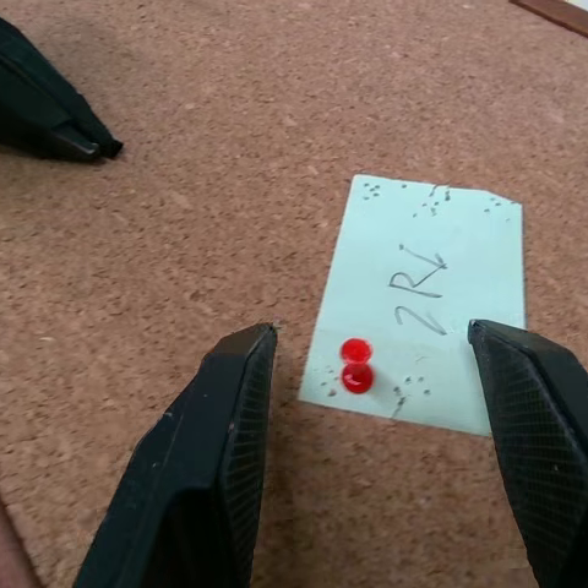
Width-wise, the green note comes in at 5.1 cm.
The distance from the camera to the green note is 12.4 cm.
A string stretched from the green note to the red pushpin would measure 3.0 cm.
The range from the camera to the red pushpin is 11.0 cm.
